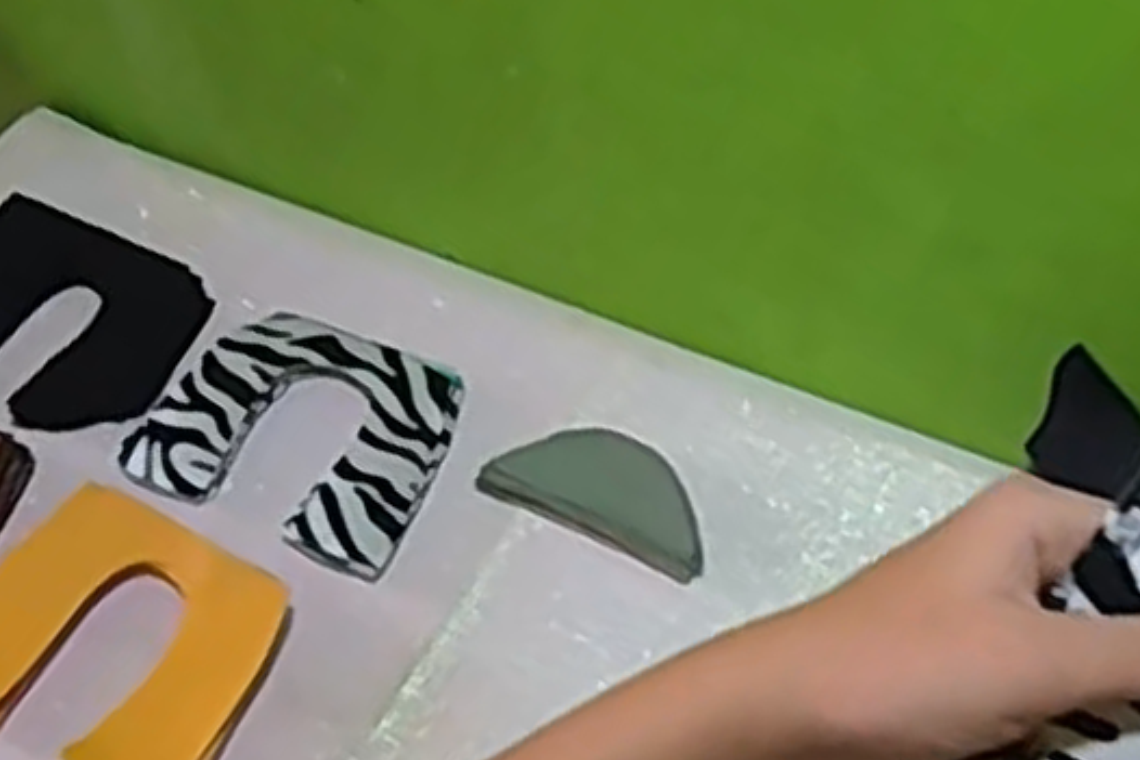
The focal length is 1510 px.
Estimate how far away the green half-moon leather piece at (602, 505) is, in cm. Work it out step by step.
Opposite edges: (482, 467), (704, 567)
Actual span ≈ 12.0 cm
Span in pixels = √((704 - 482)² + (567 - 467)²) = 243 px
Distance = focal length · actual span / span in pixels = 1510 · 12.0 / 243 = 74.6 cm
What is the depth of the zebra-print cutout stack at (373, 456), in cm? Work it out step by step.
Opposite edges: (168, 382), (429, 494)
Actual span ≈ 14.5 cm
Span in pixels = √((429 - 168)² + (494 - 382)²) = 284 px
Distance = focal length · actual span / span in pixels = 1510 · 14.5 / 284 = 77.1 cm
